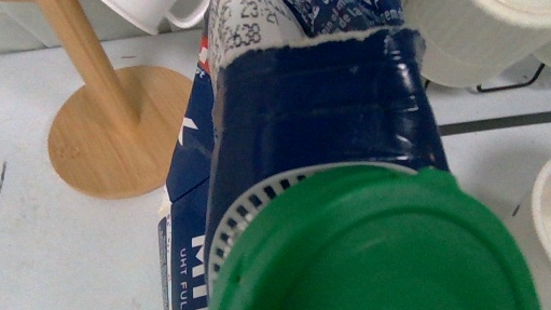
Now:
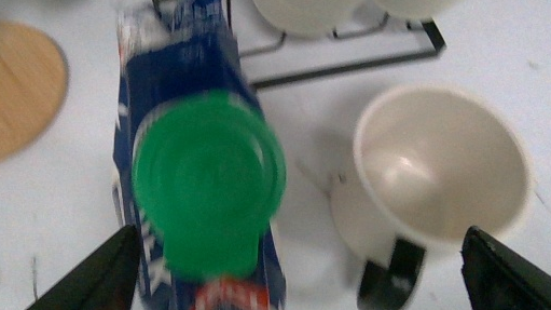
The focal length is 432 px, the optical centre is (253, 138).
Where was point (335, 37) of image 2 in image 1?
[478, 90]
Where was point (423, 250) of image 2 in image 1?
out of view
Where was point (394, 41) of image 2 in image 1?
[544, 97]
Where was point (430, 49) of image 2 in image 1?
out of view
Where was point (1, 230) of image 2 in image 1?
[142, 261]
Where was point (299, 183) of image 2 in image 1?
hidden
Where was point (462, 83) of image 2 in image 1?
out of view
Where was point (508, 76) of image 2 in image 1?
out of view
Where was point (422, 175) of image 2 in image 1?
out of view
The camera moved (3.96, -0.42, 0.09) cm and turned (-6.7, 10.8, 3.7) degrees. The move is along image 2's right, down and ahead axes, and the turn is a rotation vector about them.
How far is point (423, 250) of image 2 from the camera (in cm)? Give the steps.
In image 1: out of view, so can't triangulate
Depth ≈ 20.2 cm
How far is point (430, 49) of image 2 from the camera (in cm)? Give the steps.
In image 1: out of view, so can't triangulate
Depth ≈ 35.6 cm
